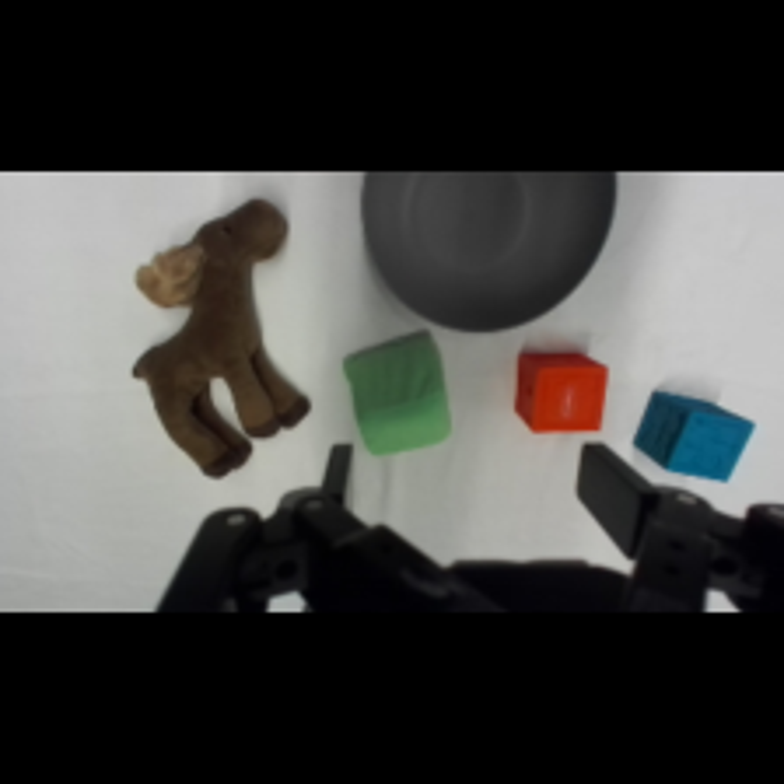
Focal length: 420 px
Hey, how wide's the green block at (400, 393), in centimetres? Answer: 7.3 cm.
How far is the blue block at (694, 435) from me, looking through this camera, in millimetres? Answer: 346 mm.
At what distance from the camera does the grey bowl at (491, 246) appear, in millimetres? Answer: 346 mm.
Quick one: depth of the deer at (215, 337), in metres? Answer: 0.328 m.
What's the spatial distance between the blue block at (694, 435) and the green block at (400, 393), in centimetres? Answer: 24.3 cm.
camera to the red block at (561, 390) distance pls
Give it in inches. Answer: 13.2 in.
